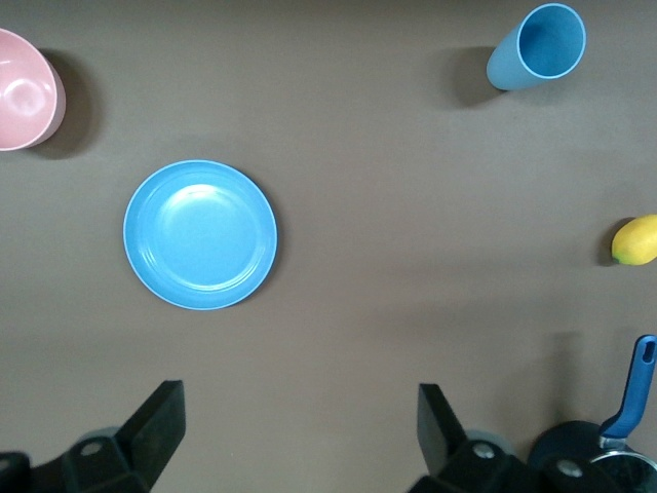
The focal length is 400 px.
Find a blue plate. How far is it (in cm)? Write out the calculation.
Location: (200, 234)
Opposite edges: (123, 235), (277, 235)
Apparent size = 277 − 123 = 154 px
Actual size ≈ 19.9 cm
Depth = focal length × actual size / apparent size = 400 × 19.9 / 154 = 51.7 cm
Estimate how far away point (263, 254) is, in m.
0.536
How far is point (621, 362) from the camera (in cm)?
60.1
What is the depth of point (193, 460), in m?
0.587
